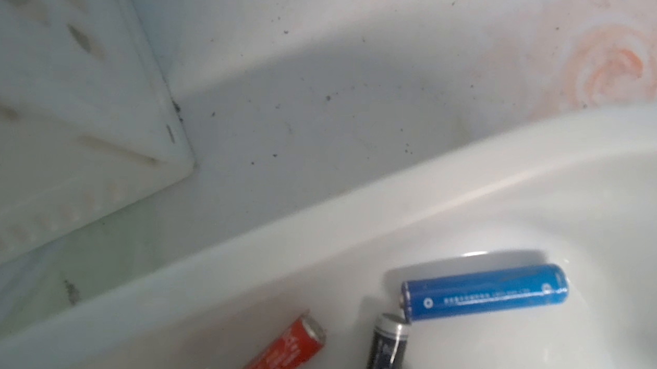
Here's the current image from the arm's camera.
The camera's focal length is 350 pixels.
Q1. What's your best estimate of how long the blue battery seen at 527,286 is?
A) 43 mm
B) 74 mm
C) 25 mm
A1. A) 43 mm

